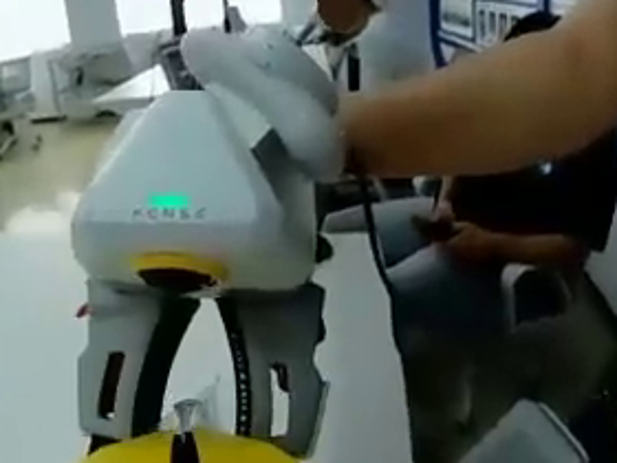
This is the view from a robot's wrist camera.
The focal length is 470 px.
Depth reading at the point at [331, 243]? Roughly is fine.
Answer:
0.8 m
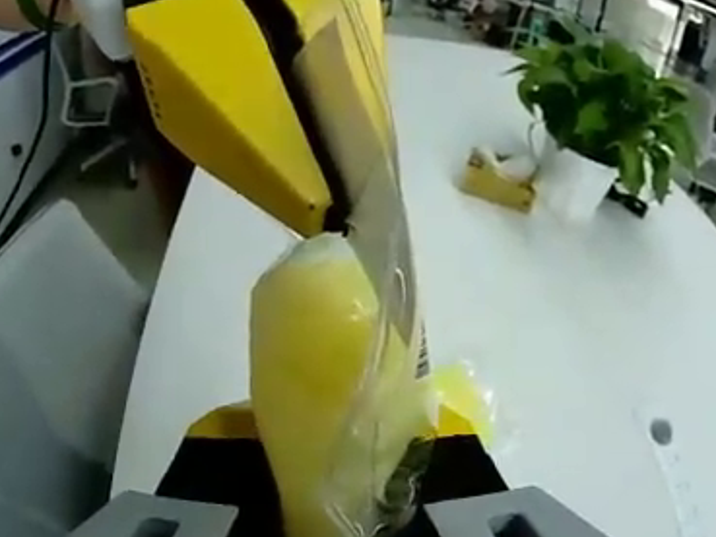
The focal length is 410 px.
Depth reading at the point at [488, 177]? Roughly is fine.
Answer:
0.6 m
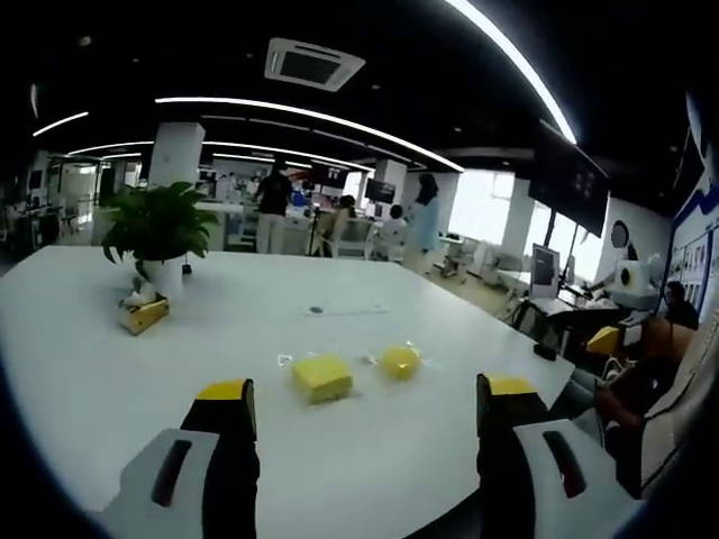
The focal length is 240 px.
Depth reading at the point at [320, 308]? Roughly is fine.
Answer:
0.7 m
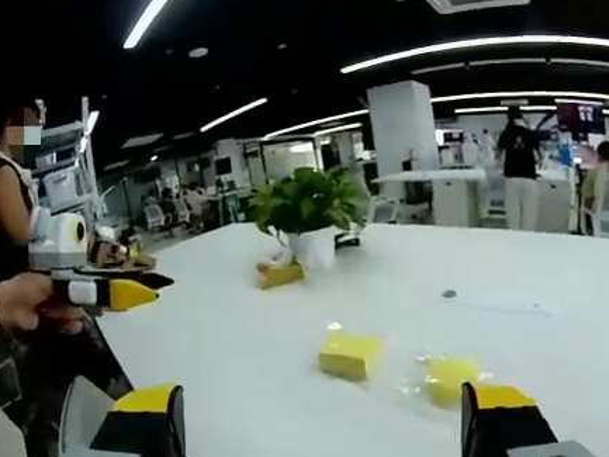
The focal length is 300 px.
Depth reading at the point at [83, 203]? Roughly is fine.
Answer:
1.8 m
